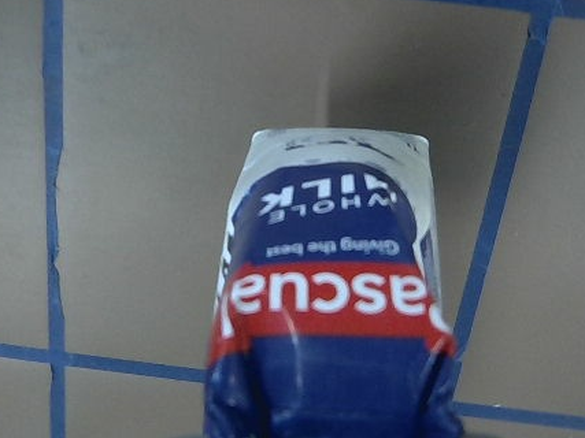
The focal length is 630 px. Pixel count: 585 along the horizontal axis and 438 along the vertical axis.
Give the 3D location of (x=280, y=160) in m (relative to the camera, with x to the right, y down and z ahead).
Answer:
(-0.004, -0.019, 0.203)

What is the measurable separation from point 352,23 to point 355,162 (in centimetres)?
13.4

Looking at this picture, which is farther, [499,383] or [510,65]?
[499,383]

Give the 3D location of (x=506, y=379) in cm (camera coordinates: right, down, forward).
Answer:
(12.6, 9.4, 38.4)

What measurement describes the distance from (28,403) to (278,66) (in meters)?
0.269

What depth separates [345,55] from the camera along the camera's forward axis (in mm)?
308

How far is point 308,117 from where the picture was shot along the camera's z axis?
12.68 inches

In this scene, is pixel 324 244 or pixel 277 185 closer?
pixel 324 244

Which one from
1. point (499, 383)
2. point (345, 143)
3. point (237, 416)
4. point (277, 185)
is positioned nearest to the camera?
point (237, 416)

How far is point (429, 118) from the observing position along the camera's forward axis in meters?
0.320

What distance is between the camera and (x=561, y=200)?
33.5 centimetres

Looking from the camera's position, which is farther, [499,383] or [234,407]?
[499,383]

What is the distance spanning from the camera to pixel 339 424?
134 mm

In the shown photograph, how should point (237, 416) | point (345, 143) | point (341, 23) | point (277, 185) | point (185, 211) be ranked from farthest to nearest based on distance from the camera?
point (185, 211) > point (341, 23) > point (345, 143) > point (277, 185) > point (237, 416)

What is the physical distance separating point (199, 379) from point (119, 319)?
6.2cm

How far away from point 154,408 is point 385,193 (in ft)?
0.925

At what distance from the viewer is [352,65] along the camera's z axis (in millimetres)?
310

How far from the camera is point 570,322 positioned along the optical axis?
0.366 meters

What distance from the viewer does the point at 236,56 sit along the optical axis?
0.310m

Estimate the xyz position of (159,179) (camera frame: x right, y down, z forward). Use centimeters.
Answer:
(-7.2, -2.1, 34.0)

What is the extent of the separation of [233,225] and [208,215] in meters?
0.154

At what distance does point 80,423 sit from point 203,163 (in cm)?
19.9

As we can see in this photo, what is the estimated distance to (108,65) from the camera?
12.38 inches
